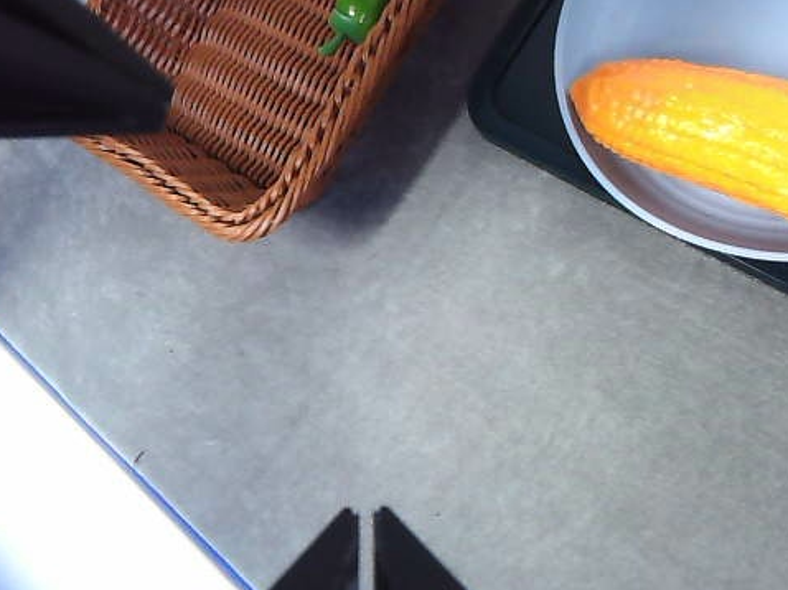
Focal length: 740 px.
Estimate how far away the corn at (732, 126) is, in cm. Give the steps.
True span: about 4.3 cm
Edge pixels: (717, 190), (745, 73)
Span in the image = sqrt((745 - 717)^2 + (190 - 73)^2) = 120 px
Depth = focal length * true span / span in the image = 740 * 4.3 / 120 = 26.5 cm
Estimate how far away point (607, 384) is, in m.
0.321
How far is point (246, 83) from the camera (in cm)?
42.9
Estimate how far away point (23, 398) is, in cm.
46.8
